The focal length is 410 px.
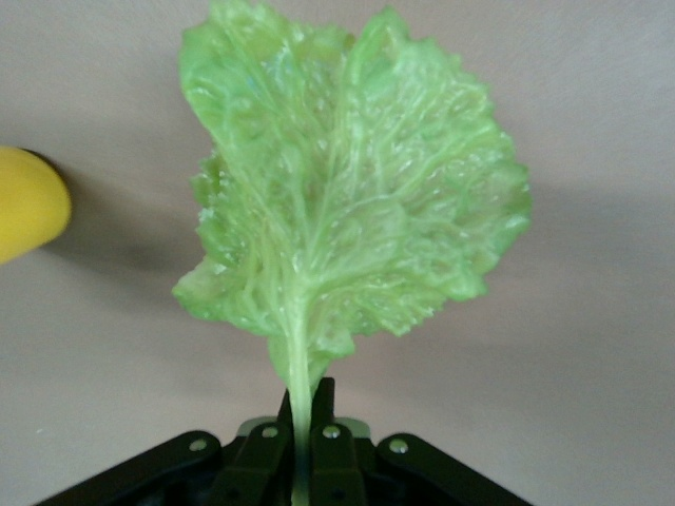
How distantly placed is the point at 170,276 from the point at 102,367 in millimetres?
73

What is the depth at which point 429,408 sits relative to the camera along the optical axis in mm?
224

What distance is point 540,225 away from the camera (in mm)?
184

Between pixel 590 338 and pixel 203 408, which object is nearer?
pixel 590 338

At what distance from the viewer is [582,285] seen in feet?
0.637

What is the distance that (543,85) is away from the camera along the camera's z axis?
0.164m

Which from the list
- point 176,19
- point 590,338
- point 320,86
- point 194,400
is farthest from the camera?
point 194,400

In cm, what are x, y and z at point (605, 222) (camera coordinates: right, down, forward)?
(12.0, -1.4, 18.3)

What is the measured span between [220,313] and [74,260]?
12.1 centimetres

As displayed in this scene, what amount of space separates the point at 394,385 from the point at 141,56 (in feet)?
0.641

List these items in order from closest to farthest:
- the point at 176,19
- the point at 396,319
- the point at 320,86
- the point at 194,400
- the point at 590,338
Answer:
1. the point at 320,86
2. the point at 396,319
3. the point at 176,19
4. the point at 590,338
5. the point at 194,400

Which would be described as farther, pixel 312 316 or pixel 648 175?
pixel 648 175

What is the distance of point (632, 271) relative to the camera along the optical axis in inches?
7.50

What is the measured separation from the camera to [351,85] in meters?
0.110

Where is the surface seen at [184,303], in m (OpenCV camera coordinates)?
(-0.050, 0.015, 0.130)

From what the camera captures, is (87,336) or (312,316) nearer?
(312,316)

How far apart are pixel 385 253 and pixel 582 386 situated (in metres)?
0.165

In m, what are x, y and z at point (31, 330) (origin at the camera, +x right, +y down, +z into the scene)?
(-0.166, 0.041, 0.217)

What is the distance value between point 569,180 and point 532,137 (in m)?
0.026

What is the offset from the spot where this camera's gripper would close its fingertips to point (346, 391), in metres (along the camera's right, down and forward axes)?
(0.014, 0.015, 0.058)

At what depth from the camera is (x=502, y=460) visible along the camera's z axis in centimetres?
23.5

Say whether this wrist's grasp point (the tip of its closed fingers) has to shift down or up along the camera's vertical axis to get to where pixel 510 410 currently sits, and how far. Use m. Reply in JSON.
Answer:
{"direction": "down", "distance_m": 0.026}

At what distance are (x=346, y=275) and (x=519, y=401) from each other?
154mm

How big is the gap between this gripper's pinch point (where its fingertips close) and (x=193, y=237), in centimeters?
9.5

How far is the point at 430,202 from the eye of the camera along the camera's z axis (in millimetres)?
121

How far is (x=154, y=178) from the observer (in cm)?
18.4

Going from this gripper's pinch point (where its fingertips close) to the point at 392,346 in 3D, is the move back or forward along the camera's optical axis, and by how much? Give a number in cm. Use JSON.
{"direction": "forward", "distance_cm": 4.7}
